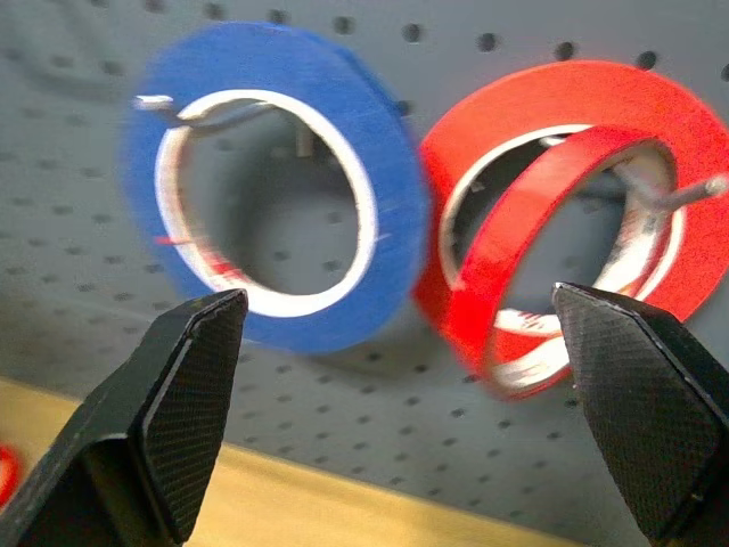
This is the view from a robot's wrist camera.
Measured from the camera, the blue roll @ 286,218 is 20 cm away.
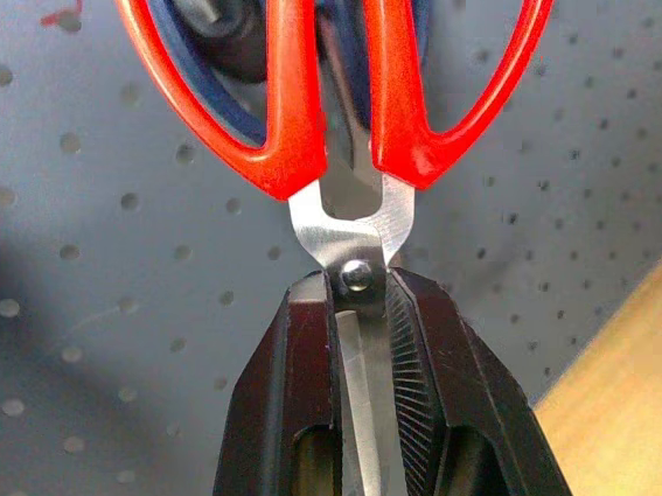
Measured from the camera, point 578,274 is 27 cm away.
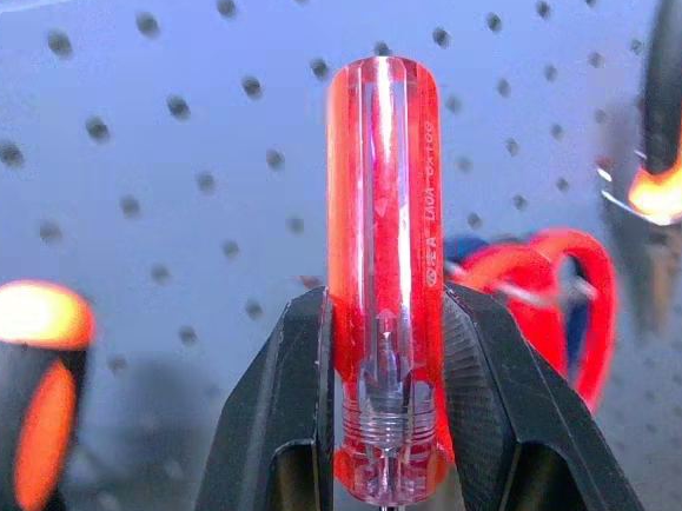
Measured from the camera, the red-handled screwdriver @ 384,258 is 9 cm away.
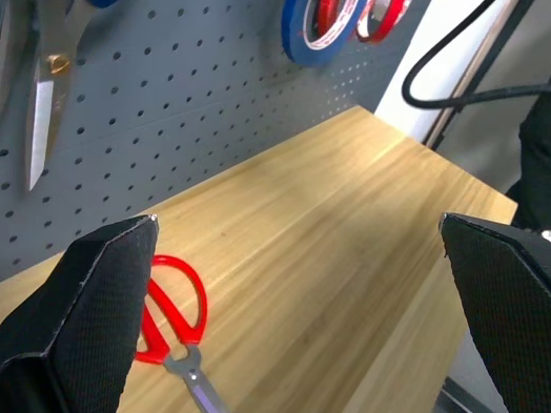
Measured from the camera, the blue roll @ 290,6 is 31 cm away.
